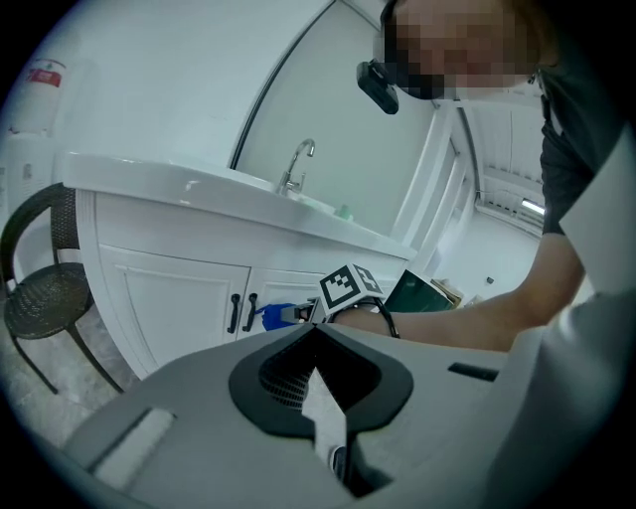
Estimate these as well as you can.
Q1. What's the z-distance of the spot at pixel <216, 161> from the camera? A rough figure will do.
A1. 51 centimeters or so.

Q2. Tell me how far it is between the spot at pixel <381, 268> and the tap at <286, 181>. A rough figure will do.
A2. About 55 centimeters.

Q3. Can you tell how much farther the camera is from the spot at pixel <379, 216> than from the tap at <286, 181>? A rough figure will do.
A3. Looks like 71 centimeters.

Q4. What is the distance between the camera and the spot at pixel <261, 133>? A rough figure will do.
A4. Around 65 centimeters.

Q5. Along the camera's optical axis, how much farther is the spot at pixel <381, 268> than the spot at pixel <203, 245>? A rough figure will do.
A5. 31 centimeters behind.

